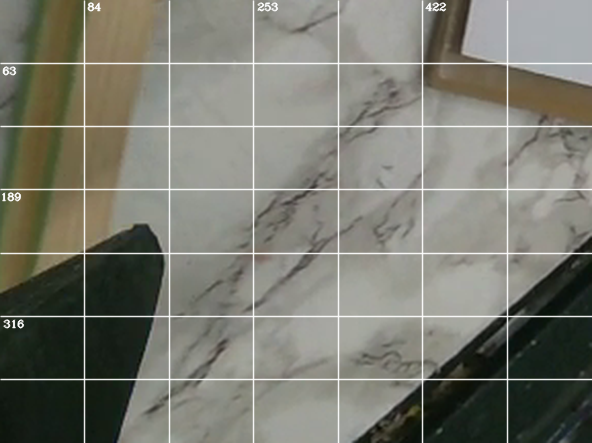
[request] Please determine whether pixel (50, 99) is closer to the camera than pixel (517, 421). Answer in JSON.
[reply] {"answer": true}
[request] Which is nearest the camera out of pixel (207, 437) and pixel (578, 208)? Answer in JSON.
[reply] {"answer": "pixel (207, 437)"}
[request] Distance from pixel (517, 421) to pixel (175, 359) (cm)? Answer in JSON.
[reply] {"answer_cm": 17.3}
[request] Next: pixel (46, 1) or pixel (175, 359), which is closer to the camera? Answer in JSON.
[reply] {"answer": "pixel (46, 1)"}
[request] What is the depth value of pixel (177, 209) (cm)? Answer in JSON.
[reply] {"answer_cm": 23.5}
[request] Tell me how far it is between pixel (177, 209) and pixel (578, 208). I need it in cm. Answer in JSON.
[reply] {"answer_cm": 17.9}
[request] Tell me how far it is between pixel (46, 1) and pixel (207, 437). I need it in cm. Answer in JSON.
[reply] {"answer_cm": 14.2}
